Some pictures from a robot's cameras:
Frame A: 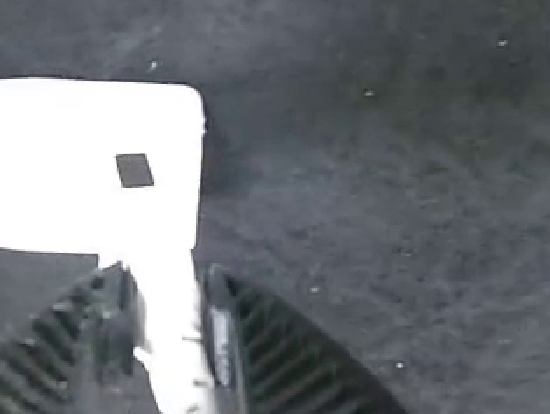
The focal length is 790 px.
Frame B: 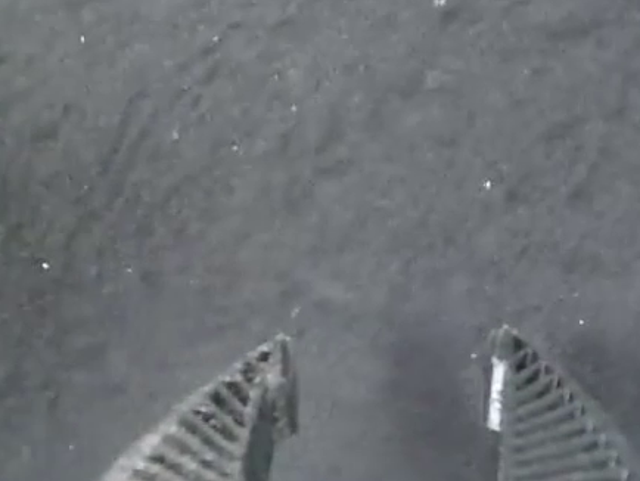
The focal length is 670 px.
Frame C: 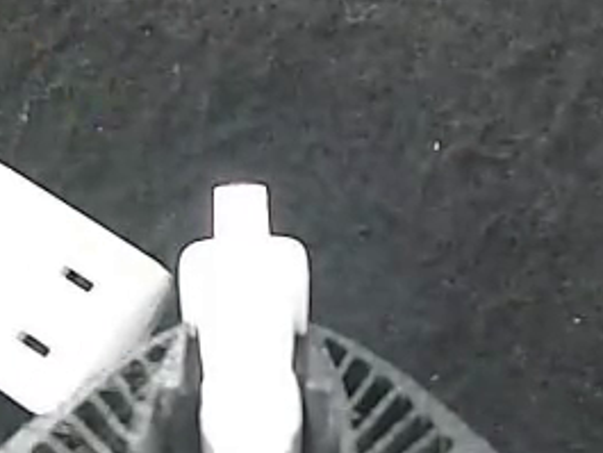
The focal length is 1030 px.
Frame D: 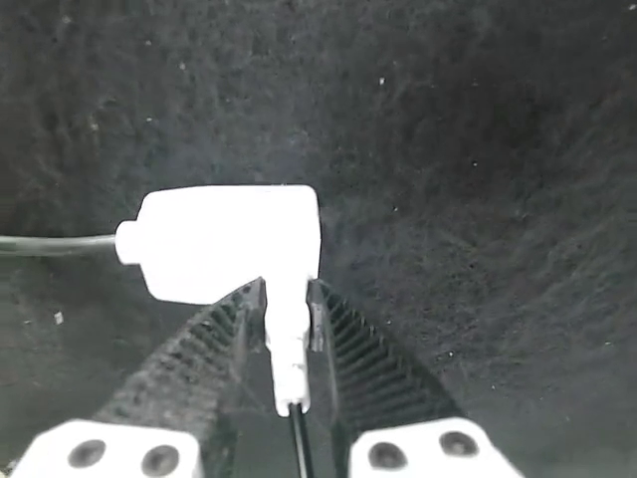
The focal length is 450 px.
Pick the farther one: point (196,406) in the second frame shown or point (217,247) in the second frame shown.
Measured from the camera, the farther of point (196,406) in the second frame shown and point (217,247) in the second frame shown is point (217,247) in the second frame shown.
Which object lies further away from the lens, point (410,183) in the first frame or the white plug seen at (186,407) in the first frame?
For point (410,183) in the first frame versus the white plug seen at (186,407) in the first frame, the deeper object is point (410,183) in the first frame.
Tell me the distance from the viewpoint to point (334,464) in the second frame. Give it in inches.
Along the camera's viewing axis, point (334,464) in the second frame is 5.7 inches out.
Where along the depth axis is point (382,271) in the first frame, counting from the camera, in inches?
The z-distance from the camera to point (382,271) in the first frame is 7.1 inches.
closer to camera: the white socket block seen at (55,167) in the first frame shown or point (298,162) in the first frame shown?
Of point (298,162) in the first frame shown and the white socket block seen at (55,167) in the first frame shown, the one nearer the lens is the white socket block seen at (55,167) in the first frame shown.
